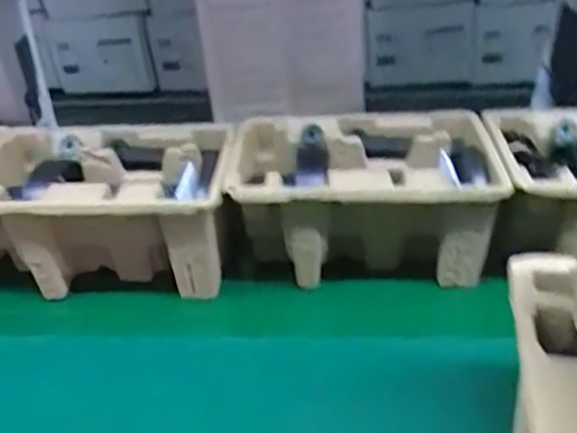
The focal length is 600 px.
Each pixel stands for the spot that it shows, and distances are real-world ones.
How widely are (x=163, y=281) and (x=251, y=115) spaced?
187 millimetres

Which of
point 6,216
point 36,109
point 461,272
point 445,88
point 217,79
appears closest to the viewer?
point 6,216

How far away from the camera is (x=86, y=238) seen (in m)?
0.50

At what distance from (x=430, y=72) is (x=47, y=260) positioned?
604 mm

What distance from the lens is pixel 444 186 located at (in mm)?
454

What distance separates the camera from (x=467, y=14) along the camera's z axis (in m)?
0.84

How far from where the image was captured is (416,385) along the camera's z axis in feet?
1.49

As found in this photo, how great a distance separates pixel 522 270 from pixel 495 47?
56.1 centimetres

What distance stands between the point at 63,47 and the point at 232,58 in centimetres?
50.6

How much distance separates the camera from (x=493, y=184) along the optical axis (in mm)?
470

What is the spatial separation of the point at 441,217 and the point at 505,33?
17.83 inches

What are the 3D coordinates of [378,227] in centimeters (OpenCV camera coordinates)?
(7.6, 0.9, 51.0)

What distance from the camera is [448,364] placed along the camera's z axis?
456mm

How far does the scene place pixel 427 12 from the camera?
0.85m

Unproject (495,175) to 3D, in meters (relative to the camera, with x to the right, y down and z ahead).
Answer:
(0.164, -0.032, 0.477)

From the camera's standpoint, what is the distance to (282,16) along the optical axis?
1.758 feet

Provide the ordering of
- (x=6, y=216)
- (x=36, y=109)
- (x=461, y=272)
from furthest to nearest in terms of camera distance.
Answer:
(x=36, y=109)
(x=461, y=272)
(x=6, y=216)

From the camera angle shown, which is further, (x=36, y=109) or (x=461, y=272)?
(x=36, y=109)

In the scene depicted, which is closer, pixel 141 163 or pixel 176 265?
pixel 176 265

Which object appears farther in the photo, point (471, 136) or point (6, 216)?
point (471, 136)

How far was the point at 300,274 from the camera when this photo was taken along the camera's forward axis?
525 millimetres

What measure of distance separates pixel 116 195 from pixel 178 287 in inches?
4.04

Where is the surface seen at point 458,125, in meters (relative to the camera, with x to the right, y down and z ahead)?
(0.158, -0.084, 0.560)
